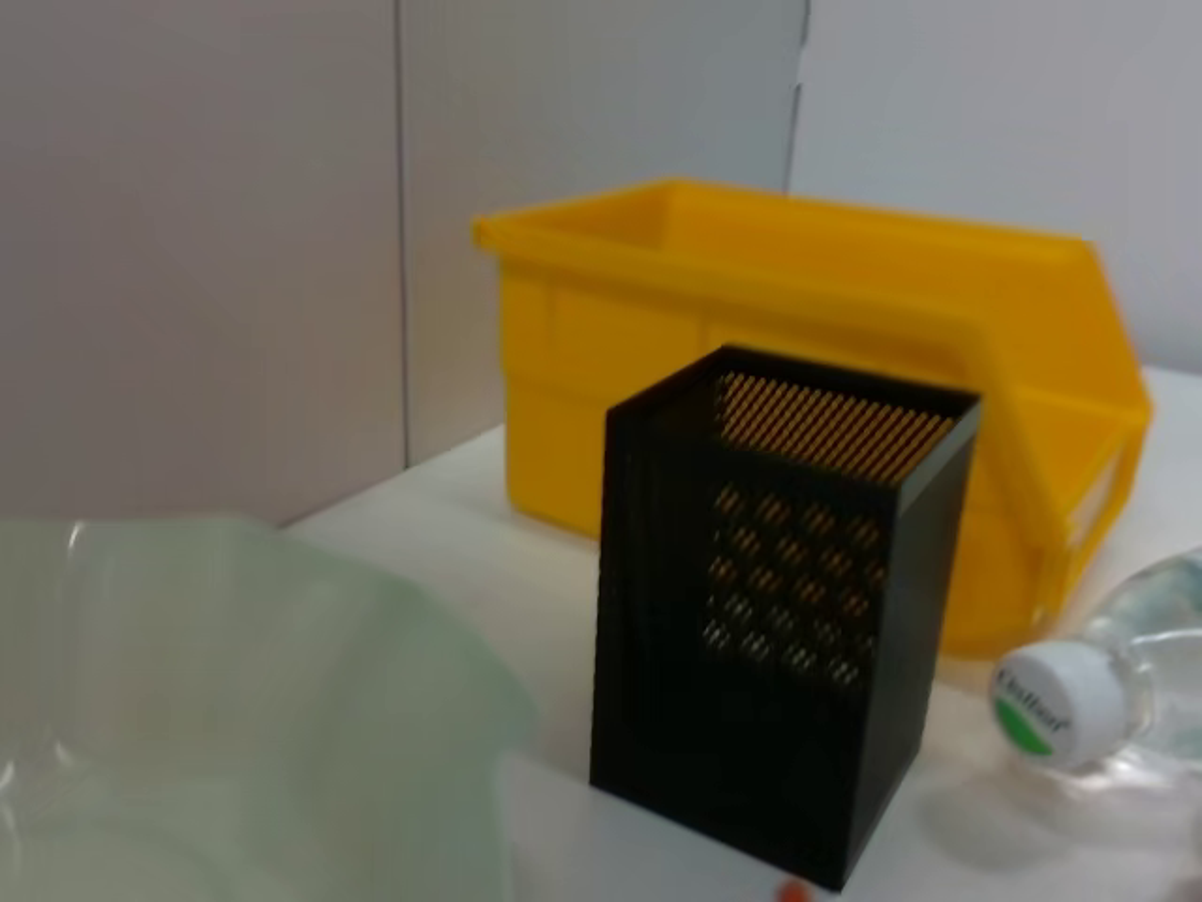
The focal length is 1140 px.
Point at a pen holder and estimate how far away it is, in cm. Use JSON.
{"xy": [782, 602], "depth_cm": 25.7}
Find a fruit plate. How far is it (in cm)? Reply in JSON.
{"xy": [226, 713], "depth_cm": 30.0}
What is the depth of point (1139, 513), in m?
0.488
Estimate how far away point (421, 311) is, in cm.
47.6
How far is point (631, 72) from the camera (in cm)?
57.3
